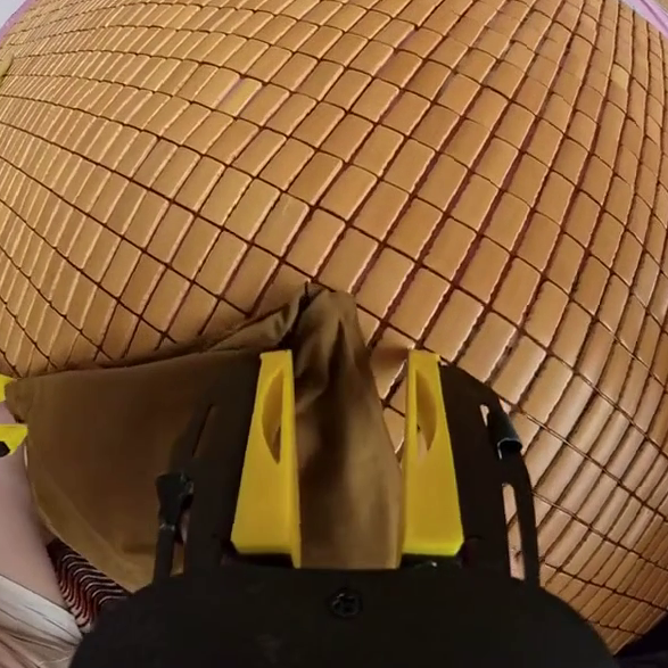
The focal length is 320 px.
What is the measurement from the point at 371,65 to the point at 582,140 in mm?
176

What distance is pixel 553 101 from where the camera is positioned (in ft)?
0.597

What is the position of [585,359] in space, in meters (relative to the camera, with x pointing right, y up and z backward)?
(0.169, -0.015, -0.174)

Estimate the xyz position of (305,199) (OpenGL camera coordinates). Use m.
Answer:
(-0.019, 0.086, -0.194)

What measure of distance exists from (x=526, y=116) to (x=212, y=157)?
236 mm

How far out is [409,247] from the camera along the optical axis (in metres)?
0.188

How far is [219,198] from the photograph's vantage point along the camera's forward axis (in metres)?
0.198

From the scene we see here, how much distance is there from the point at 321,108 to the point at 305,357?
0.576ft

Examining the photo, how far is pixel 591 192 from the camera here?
17.7cm

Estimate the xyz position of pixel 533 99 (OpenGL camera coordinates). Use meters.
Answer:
(0.155, 0.190, -0.184)

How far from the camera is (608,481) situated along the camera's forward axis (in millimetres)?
168

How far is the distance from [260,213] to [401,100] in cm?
13.2

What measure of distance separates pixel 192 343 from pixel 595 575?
1.230ft

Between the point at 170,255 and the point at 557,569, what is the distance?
0.375 meters

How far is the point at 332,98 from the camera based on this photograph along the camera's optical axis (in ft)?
0.649

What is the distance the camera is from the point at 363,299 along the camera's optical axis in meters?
0.189

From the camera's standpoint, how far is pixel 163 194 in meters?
0.202

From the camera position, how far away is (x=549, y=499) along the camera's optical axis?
0.174 metres
